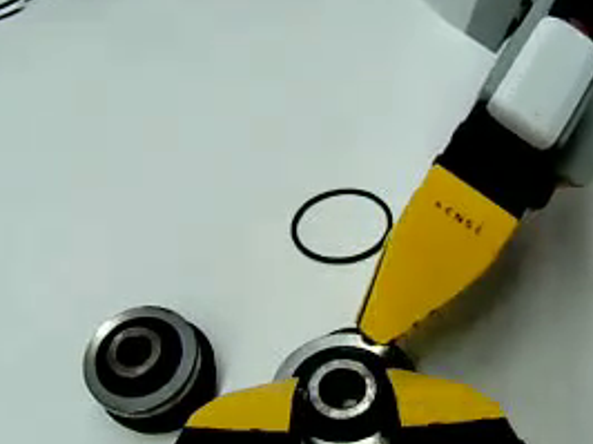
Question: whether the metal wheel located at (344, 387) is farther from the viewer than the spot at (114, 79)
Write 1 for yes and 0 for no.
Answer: 0

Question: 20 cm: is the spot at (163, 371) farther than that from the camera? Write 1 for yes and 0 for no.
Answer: 0

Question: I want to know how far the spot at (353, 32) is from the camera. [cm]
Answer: I'd say 36.1 cm.

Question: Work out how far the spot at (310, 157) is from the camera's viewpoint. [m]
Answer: Around 0.242 m.

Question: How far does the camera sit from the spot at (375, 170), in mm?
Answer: That's 228 mm.

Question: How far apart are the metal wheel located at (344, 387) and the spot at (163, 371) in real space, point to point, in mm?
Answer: About 56 mm.

